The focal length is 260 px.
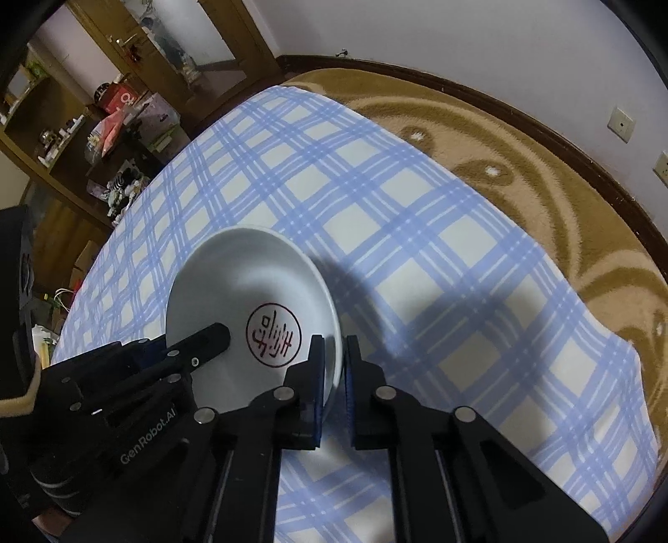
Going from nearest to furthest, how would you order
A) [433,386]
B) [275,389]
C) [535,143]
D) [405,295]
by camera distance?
1. [275,389]
2. [433,386]
3. [405,295]
4. [535,143]

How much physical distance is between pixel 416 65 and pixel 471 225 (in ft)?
3.710

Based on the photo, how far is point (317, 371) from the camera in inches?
3.58

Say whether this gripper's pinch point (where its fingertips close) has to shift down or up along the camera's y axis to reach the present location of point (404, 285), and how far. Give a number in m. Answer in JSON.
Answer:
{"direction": "up", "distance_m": 0.032}

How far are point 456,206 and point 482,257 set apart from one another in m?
0.040

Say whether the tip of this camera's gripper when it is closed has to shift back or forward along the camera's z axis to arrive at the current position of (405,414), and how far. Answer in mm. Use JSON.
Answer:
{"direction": "back", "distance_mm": 64}

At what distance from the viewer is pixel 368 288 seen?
5.93 inches

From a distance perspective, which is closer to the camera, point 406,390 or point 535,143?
point 406,390

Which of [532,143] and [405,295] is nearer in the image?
[405,295]

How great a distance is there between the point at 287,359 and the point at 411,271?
0.292ft

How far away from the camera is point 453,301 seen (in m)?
0.131

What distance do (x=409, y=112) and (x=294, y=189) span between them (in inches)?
5.66

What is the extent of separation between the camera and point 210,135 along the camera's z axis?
0.297 metres

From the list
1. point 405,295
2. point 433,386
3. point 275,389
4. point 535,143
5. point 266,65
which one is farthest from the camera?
point 266,65

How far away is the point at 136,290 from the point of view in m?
0.236

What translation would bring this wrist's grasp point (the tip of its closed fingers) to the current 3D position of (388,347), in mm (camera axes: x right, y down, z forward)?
(29, 2, 5)

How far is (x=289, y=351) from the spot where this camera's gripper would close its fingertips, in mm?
32

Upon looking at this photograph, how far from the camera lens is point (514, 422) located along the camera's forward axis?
9.2 centimetres

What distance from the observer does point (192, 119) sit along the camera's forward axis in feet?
4.507

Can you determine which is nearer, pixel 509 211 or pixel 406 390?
pixel 406 390

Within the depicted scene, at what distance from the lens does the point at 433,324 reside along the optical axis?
13.0 centimetres

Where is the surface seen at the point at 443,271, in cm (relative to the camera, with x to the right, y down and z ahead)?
(6.4, -0.3, 13.9)

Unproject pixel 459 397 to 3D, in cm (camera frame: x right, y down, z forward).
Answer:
(6.4, 6.1, 10.9)

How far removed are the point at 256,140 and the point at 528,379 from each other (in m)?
0.313

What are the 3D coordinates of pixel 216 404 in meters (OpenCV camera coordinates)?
(-0.075, 0.081, 0.137)

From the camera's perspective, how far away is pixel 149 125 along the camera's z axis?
91.6 centimetres

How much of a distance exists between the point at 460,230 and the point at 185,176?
0.310 meters
